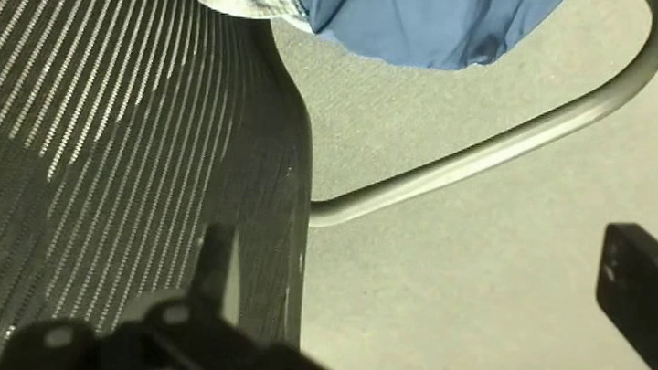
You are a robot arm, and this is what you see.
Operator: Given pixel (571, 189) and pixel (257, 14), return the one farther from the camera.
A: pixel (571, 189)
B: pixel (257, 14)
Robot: A: pixel (571, 189)
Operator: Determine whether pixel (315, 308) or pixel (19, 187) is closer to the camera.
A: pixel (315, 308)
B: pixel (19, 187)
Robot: B: pixel (19, 187)
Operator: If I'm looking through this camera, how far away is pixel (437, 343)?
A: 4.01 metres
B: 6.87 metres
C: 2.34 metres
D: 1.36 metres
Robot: C: 2.34 metres
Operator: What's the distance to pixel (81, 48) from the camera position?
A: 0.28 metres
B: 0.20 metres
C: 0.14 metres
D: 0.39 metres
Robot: D: 0.39 metres
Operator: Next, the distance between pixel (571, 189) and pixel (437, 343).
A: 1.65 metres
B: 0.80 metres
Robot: B: 0.80 metres
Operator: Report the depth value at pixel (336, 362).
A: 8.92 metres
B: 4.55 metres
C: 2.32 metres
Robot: C: 2.32 metres
